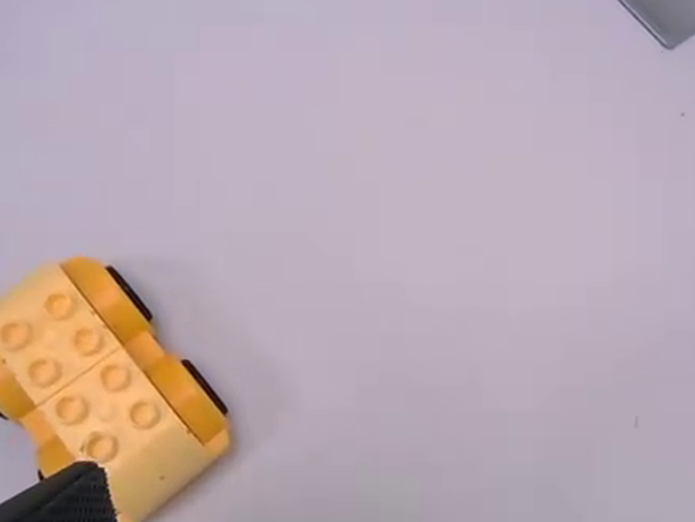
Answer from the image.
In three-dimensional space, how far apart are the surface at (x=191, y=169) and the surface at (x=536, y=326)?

17.1 centimetres

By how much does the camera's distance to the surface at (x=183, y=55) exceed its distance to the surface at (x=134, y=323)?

7.8 centimetres

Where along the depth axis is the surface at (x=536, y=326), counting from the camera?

28.0 centimetres

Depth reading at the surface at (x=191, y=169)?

29.1 centimetres

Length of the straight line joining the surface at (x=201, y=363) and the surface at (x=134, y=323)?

3.7 centimetres

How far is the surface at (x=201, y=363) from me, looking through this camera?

26.0 centimetres

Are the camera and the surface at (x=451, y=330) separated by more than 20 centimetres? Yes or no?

yes

